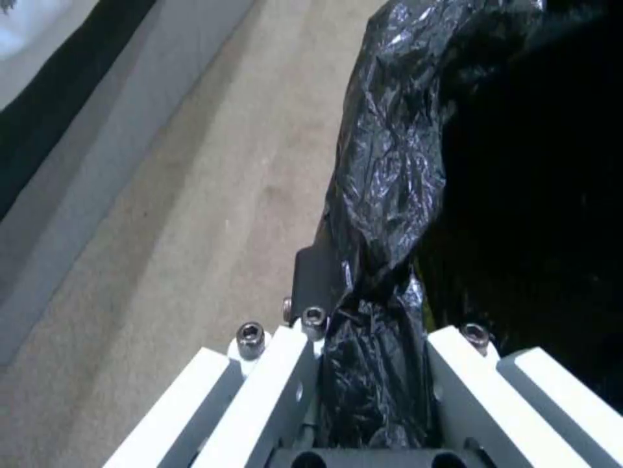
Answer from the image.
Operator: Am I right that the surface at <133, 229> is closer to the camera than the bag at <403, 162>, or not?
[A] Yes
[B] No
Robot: B
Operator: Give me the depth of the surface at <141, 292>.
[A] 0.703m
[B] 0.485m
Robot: B
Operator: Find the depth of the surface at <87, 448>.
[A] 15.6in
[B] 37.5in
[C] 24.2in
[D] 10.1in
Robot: A
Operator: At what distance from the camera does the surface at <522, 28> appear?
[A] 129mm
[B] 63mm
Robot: A
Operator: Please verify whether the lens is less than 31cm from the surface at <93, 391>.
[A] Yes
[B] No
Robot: B
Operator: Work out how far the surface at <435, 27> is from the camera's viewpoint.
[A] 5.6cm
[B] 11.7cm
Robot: B
